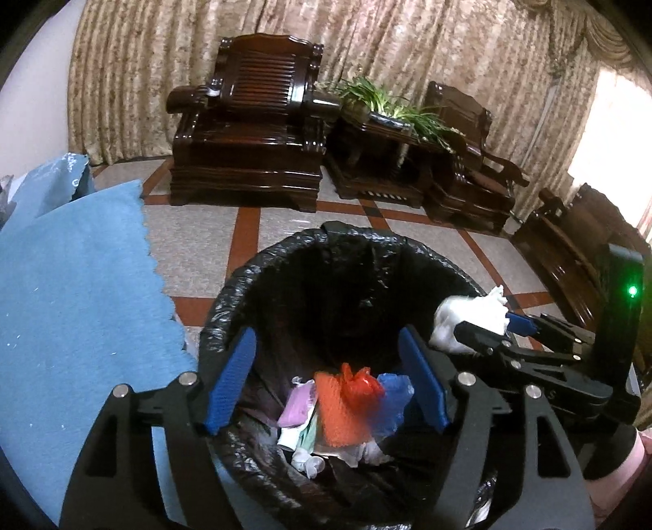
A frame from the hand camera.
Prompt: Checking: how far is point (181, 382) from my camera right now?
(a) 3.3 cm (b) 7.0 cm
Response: b

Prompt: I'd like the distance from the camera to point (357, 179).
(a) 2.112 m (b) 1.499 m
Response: b

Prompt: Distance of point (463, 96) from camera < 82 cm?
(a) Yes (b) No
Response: b

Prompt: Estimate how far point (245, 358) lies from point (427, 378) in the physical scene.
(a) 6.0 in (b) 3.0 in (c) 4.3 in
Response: b

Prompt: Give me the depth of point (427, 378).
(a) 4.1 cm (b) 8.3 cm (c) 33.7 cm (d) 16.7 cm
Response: b

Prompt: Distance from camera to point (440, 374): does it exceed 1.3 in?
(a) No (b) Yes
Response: b

